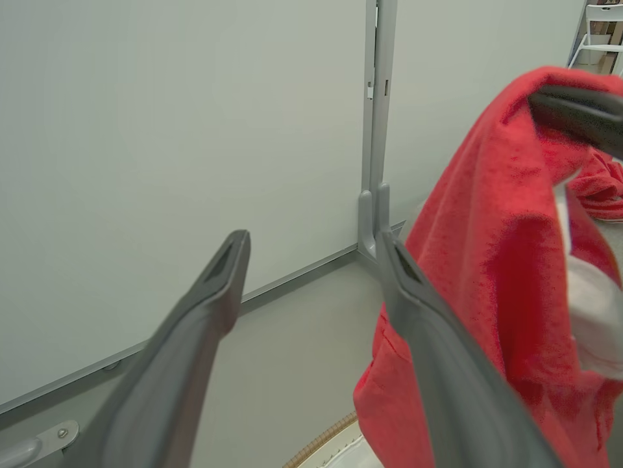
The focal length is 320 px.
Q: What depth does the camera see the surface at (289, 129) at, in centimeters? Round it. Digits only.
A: 62
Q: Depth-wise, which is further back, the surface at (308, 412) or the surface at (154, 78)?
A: surface at (308, 412)
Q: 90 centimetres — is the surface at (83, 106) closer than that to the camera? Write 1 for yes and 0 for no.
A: 1
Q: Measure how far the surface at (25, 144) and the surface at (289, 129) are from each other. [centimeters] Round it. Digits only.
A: 42
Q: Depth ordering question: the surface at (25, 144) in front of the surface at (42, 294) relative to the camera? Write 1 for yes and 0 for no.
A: 1
